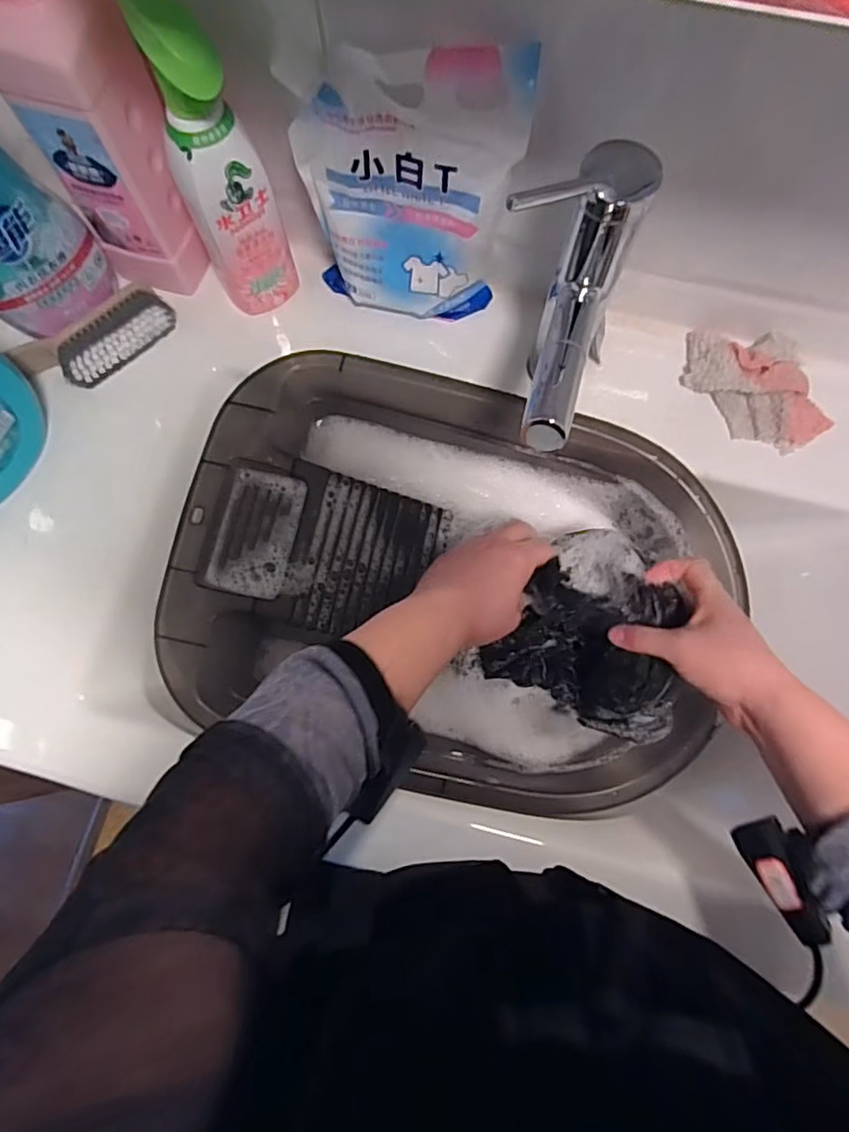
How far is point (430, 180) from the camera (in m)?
0.420
